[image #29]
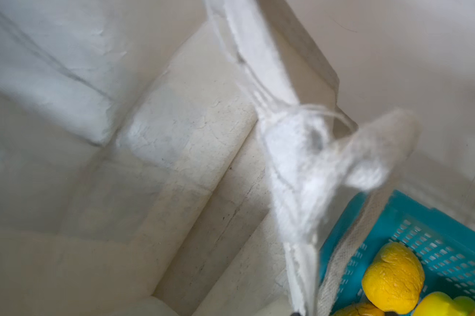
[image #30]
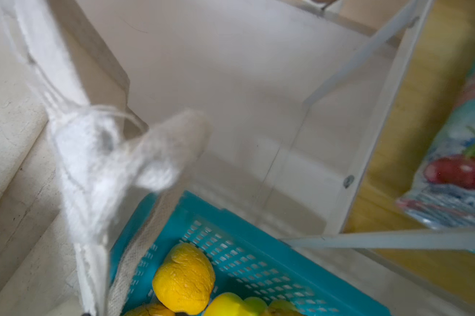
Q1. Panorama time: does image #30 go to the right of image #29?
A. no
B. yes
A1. B.

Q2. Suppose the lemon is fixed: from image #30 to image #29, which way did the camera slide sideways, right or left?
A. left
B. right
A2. A.

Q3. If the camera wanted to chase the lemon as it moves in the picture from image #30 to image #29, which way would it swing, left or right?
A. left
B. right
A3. B.

